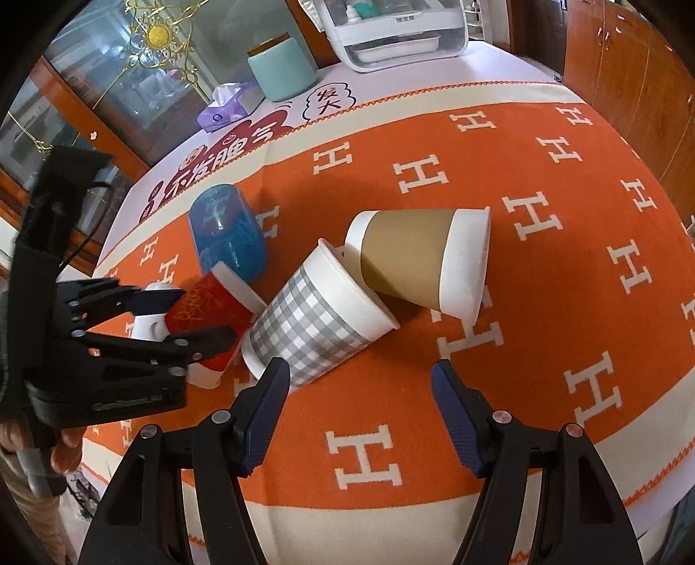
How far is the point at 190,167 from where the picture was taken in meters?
0.435

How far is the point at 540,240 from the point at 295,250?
0.727ft

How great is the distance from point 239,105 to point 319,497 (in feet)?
2.133

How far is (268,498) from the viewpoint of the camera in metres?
0.168

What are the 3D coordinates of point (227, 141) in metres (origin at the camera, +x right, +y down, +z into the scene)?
(-0.263, -0.313, 0.418)

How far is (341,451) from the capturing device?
0.560 ft

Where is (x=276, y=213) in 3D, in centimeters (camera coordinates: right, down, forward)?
(-9.1, -9.4, 27.6)

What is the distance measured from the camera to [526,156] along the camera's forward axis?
0.699ft

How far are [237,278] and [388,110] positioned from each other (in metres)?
0.298

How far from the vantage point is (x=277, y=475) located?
17.4 cm

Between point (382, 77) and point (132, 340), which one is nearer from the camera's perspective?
point (132, 340)

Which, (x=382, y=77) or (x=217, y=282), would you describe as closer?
(x=217, y=282)

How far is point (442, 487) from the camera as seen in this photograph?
142 millimetres

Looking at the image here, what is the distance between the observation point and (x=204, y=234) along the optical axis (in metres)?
0.220

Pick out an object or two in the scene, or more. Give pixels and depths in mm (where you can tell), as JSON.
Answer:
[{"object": "checked cup", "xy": [316, 317], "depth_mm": 144}, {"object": "red cup", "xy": [208, 304], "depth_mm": 165}, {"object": "purple tissue pack", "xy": [226, 108], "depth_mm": 411}, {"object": "teal canister", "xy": [282, 70]}, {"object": "brown cup", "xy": [413, 257], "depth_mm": 144}, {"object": "white appliance", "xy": [400, 31]}]

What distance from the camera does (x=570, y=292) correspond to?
6.31 inches

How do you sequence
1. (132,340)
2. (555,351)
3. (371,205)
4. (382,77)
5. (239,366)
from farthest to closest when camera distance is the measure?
(382,77)
(371,205)
(239,366)
(555,351)
(132,340)

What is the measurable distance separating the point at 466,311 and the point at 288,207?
22.1cm
